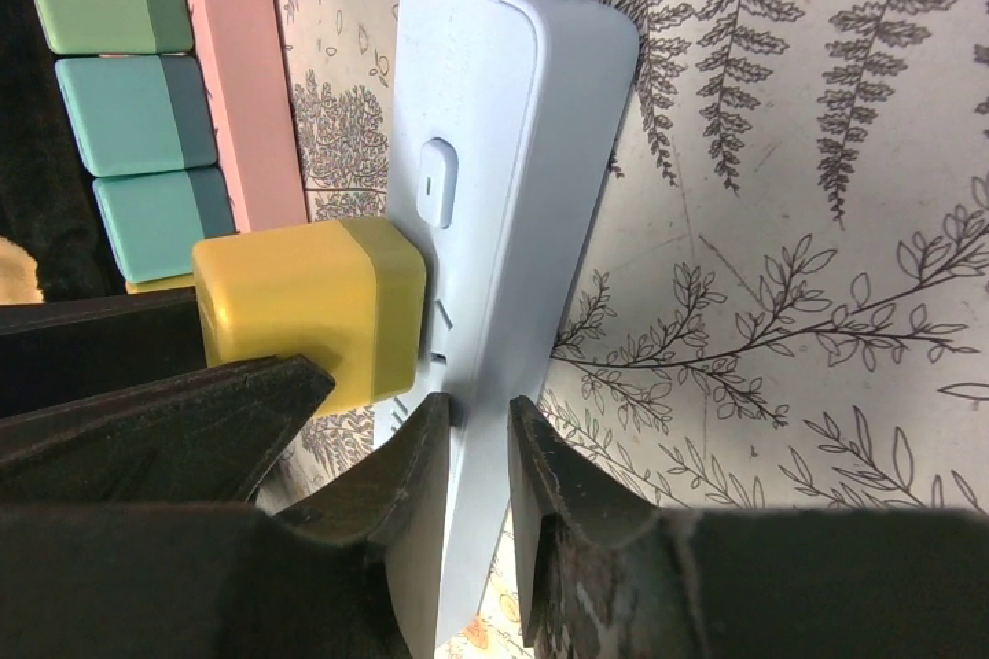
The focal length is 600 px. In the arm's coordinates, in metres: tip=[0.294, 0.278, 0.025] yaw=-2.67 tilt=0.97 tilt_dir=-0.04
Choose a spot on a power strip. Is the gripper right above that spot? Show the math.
Power strip: pixel (515, 67)
Spot straight below the gripper: (480, 409)
Error right in the picture ~ 0.020 m
Error up in the picture ~ 0.079 m
Picture right, in the arm's axes = (cos(yaw), sin(yaw)) = (cos(-2.67), sin(-2.67)) = (-0.891, -0.454)
Picture up, in the arm's axes = (-sin(yaw), cos(yaw)) = (0.454, -0.891)
Move = error right * picture right + error up * picture up = 0.020 * (-0.891, -0.454) + 0.079 * (0.454, -0.891) = (0.018, -0.079) m
Target = tip + move = (0.294, 0.278) + (0.018, -0.079) = (0.312, 0.199) m
Distance to move = sqrt(0.018**2 + (-0.079)**2) = 0.081 m
Lined up (within 0.02 m)? 0.081 >= 0.02, so no
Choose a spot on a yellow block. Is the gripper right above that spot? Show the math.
Yellow block: pixel (309, 288)
Spot straight below the gripper: (480, 409)
Error right in the picture ~ -0.007 m
Error up in the picture ~ 0.039 m
Picture right, in the arm's axes = (cos(yaw), sin(yaw)) = (cos(-2.67), sin(-2.67)) = (-0.891, -0.454)
Picture up, in the arm's axes = (-sin(yaw), cos(yaw)) = (0.454, -0.891)
Move = error right * picture right + error up * picture up = -0.007 * (-0.891, -0.454) + 0.039 * (0.454, -0.891) = (0.024, -0.032) m
Target = tip + move = (0.294, 0.278) + (0.024, -0.032) = (0.318, 0.246) m
Distance to move = sqrt(0.024**2 + (-0.032)**2) = 0.040 m
Lined up (within 0.02 m)? 0.040 >= 0.02, so no
